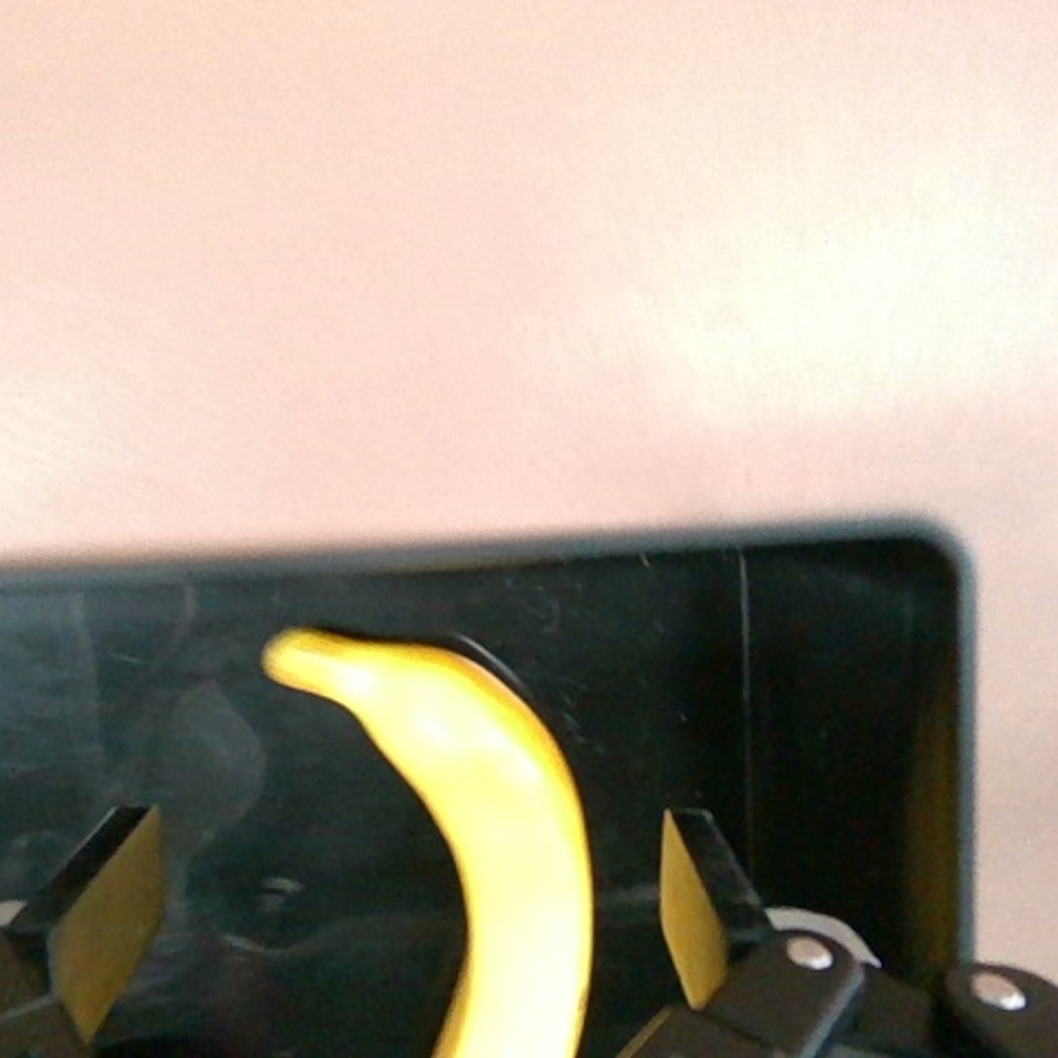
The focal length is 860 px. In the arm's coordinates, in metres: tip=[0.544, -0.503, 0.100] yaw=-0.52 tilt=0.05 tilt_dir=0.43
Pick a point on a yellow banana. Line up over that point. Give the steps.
Yellow banana: pixel (452, 728)
Spot straight below the gripper: (423, 752)
Gap right in the image: about 0.008 m
Gap up in the image: about 0.007 m
Image right, in the arm's axes = (cos(yaw), sin(yaw)) = (cos(-0.52), sin(-0.52)) = (0.868, -0.497)
Image up, in the arm's axes = (-sin(yaw), cos(yaw)) = (0.497, 0.868)
Move = gap right * image right + gap up * image up = 0.008 * (0.868, -0.497) + 0.007 * (0.497, 0.868) = (0.010, 0.002) m
Goal = tip + move = (0.544, -0.503) + (0.010, 0.002) = (0.554, -0.501) m
Length of the move = sqrt(0.010^2 + 0.002^2) = 0.010 m
Lined up before moving (within 0.02 m)? 0.010 < 0.02, so yes
